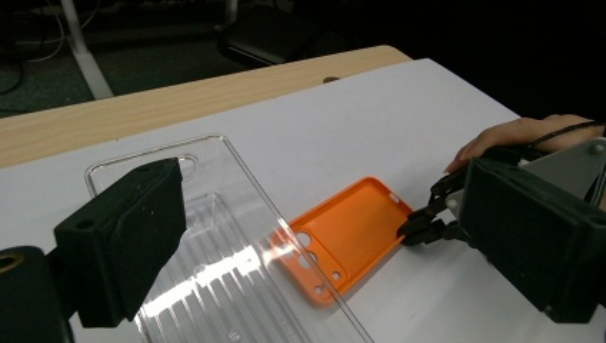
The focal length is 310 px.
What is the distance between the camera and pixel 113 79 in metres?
1.34

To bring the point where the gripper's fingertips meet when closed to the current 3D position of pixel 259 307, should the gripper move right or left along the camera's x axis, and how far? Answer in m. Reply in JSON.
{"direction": "left", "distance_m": 0.043}

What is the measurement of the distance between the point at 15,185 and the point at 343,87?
404 mm

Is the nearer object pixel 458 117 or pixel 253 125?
pixel 253 125

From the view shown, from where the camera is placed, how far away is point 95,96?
1.21m

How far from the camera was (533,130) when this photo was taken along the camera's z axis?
210 mm

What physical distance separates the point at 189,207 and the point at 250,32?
2.872 ft

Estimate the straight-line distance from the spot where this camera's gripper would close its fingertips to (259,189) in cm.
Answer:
11.6

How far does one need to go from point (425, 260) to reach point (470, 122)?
0.30 m

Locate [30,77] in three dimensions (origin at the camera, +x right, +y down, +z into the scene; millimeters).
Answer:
(-1080, -374, 1224)

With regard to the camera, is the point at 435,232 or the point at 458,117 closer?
the point at 435,232

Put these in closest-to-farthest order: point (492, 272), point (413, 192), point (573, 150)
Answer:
1. point (573, 150)
2. point (492, 272)
3. point (413, 192)

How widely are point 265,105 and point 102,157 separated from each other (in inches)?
7.78

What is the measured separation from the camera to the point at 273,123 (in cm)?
38.9

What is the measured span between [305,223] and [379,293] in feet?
0.29

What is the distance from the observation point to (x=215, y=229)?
27.3 centimetres

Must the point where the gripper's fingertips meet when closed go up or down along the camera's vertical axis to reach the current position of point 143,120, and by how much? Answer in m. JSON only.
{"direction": "up", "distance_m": 0.063}

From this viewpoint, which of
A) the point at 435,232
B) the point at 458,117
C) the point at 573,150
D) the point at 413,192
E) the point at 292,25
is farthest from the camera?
the point at 292,25

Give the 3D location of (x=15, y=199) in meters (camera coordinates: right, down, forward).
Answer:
(-0.234, 0.022, 0.251)

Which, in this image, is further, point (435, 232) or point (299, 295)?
point (435, 232)

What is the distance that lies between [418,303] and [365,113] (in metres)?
0.27

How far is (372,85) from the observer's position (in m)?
0.51

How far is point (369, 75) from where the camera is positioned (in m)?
0.53

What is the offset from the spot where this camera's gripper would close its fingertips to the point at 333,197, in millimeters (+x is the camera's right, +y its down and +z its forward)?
(22, 24, 203)

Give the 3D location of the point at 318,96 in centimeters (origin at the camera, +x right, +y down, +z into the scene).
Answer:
(2.3, -11.0, 45.1)

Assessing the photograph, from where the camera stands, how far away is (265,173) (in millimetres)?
330

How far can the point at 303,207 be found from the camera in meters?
0.31
